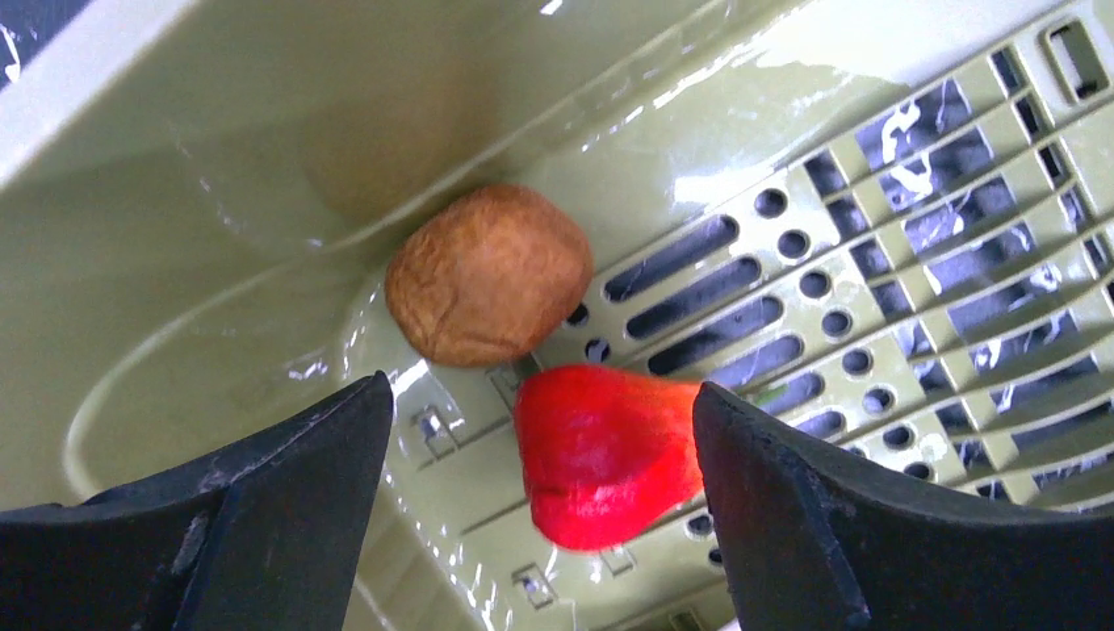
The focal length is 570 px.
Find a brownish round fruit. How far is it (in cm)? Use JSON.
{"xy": [489, 272], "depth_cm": 16.4}
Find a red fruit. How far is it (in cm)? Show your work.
Position in the image: (601, 417)
Opposite edges: (604, 367), (612, 546)
Span in the image = √((612 − 604)² + (546 − 367)²) = 179 px
True span ≈ 5.5 cm
Depth = focal length × true span ÷ span in the image = 570 × 5.5 ÷ 179 = 17.5 cm
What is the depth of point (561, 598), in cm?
23.0
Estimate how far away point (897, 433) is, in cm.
19.9
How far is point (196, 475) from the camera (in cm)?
8.4
